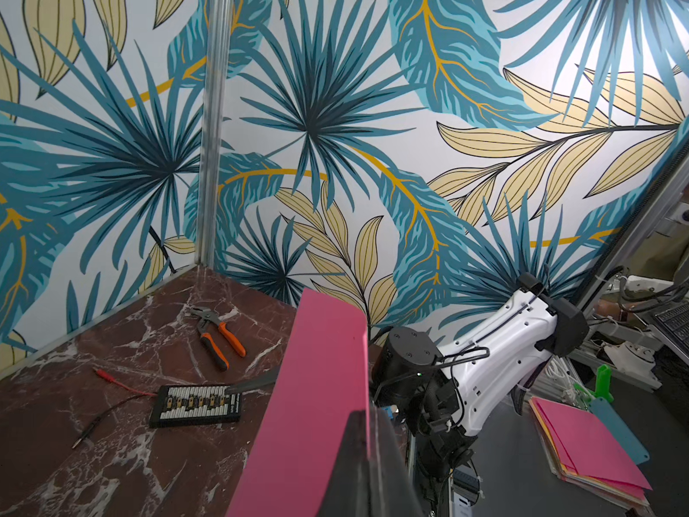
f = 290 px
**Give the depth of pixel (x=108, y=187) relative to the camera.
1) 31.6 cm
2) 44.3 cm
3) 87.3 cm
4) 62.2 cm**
4) 62.2 cm

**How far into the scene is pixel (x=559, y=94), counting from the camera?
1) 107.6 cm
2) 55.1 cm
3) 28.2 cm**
2) 55.1 cm

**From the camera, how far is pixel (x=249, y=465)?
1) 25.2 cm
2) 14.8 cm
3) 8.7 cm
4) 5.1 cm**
3) 8.7 cm

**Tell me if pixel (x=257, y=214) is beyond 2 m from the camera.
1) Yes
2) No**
2) No

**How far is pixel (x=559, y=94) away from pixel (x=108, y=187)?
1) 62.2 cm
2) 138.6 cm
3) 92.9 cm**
3) 92.9 cm

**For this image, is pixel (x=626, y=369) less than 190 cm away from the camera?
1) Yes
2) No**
1) Yes

